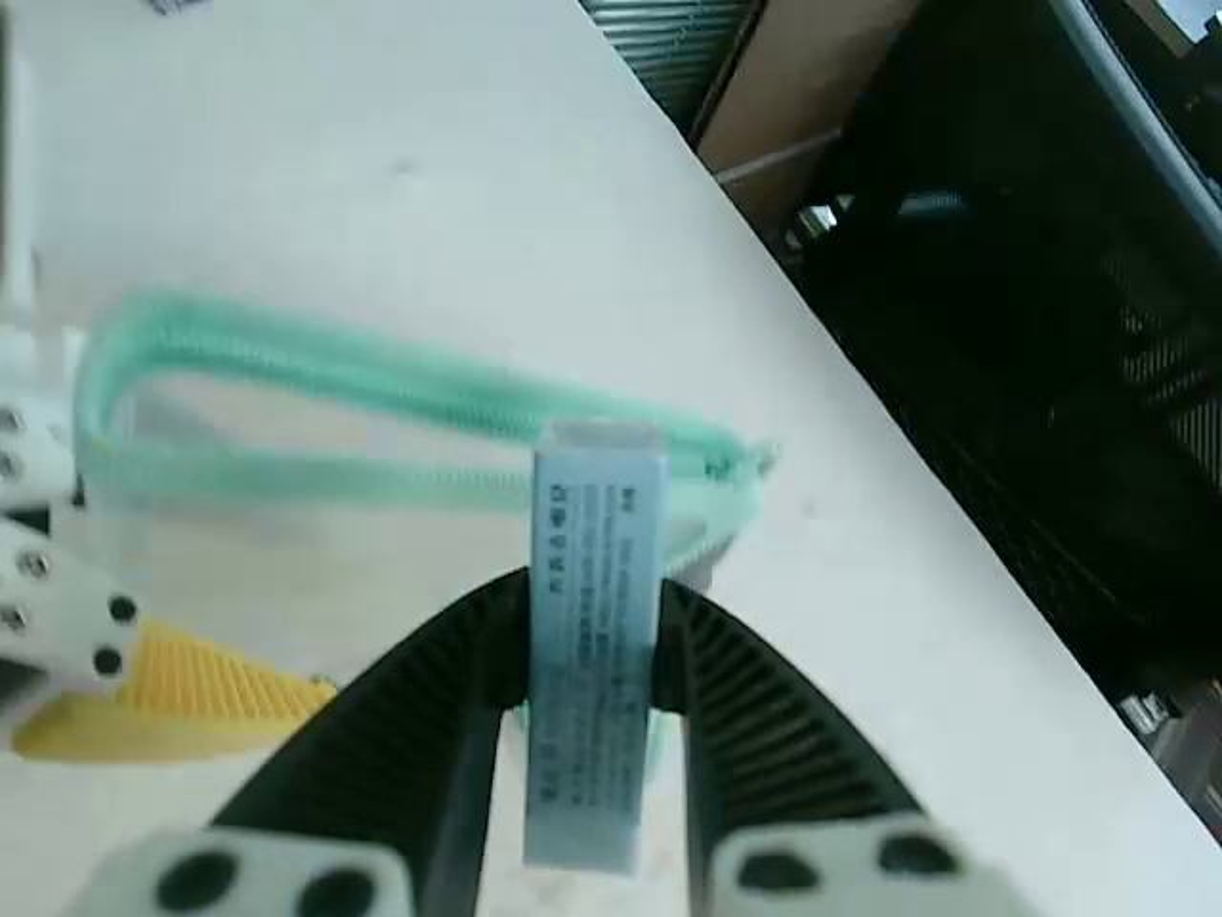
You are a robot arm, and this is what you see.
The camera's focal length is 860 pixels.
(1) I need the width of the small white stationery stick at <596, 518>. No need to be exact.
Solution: Around 17 millimeters, I'd say.
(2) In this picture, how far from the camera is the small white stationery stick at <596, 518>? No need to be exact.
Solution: About 115 millimeters.
